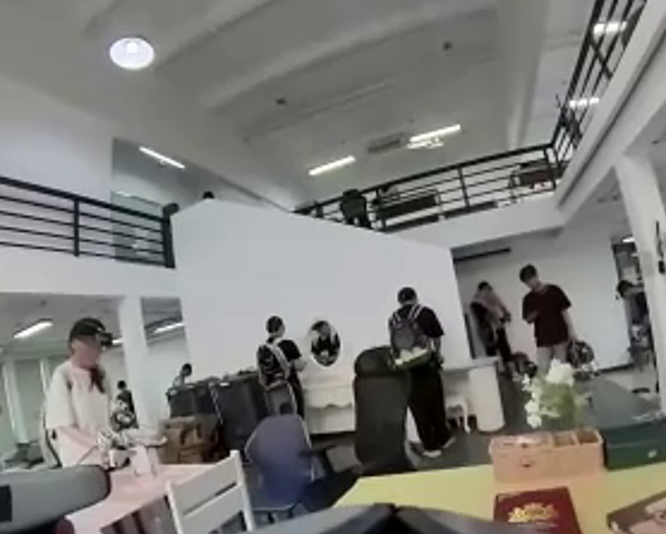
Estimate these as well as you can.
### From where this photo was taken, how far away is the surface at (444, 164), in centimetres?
864.0 centimetres

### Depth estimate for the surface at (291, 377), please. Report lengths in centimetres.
423.1 centimetres

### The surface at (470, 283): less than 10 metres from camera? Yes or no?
Yes

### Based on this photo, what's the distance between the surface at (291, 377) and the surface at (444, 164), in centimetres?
670.1 centimetres

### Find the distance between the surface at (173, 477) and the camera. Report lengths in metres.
1.481 metres

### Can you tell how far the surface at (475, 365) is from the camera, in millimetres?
3315 millimetres

